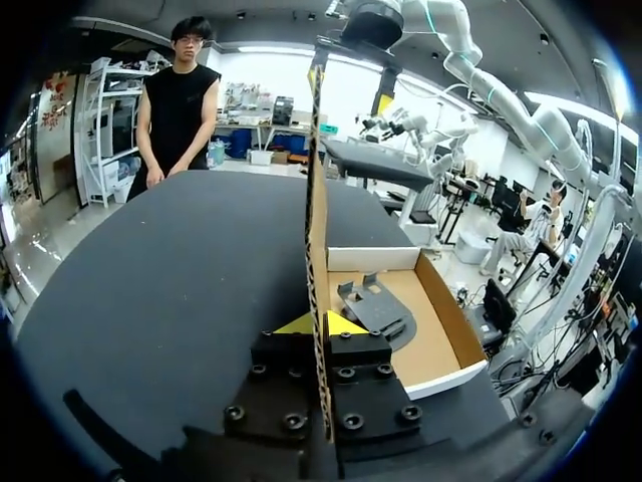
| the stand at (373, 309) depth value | 218 mm |
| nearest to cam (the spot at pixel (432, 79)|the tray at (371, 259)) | the tray at (371, 259) |
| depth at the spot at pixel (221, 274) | 249 mm |
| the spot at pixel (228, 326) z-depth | 188 mm |
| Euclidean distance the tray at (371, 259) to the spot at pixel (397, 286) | 51 mm |
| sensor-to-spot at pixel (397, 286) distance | 257 mm |
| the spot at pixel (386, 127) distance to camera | 1858 mm |
